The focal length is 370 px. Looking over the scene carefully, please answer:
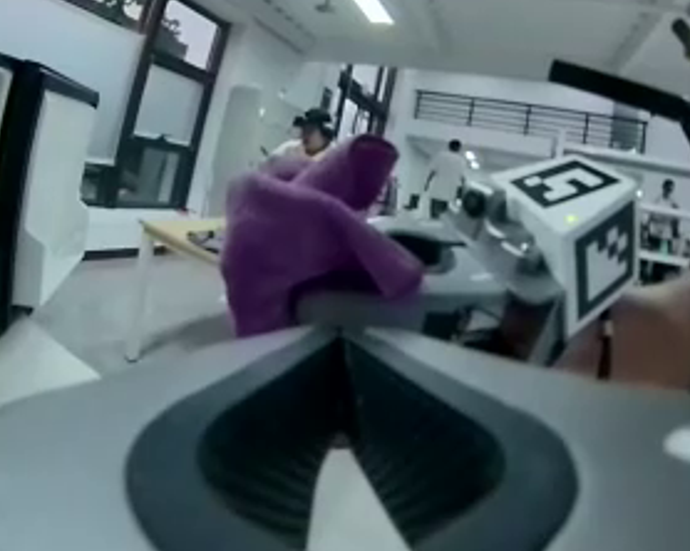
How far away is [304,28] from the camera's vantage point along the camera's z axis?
11.262 ft

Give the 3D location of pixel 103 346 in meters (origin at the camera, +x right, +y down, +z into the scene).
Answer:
(-1.187, 0.420, 1.750)

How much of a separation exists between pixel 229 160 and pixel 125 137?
938 millimetres

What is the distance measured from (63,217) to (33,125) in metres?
0.313

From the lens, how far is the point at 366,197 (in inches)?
7.40

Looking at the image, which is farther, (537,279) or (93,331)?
(93,331)

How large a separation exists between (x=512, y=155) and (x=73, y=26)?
401.9 cm

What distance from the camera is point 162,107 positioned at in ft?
9.351

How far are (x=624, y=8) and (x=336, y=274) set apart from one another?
309.6 cm

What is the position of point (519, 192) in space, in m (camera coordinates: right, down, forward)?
(0.112, -0.048, 0.225)

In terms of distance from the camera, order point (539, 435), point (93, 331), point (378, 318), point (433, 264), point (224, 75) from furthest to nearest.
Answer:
1. point (224, 75)
2. point (93, 331)
3. point (433, 264)
4. point (378, 318)
5. point (539, 435)

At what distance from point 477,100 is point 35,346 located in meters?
3.935

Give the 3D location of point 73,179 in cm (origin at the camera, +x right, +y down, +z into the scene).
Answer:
(-55.5, -16.1, 64.3)

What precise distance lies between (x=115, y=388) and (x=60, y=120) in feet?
2.051

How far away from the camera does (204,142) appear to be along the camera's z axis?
10.811 feet

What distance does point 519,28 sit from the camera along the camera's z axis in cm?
248.6

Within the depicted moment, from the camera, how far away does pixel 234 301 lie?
0.201 metres

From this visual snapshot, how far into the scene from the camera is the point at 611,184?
0.645 ft

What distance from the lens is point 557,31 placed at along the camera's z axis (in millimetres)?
2398

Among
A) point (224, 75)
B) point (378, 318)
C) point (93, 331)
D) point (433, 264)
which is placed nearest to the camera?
point (378, 318)

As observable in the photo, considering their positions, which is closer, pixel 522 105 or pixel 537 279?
pixel 537 279

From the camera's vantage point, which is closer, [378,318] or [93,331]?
[378,318]

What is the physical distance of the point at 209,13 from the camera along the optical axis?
9.196 ft
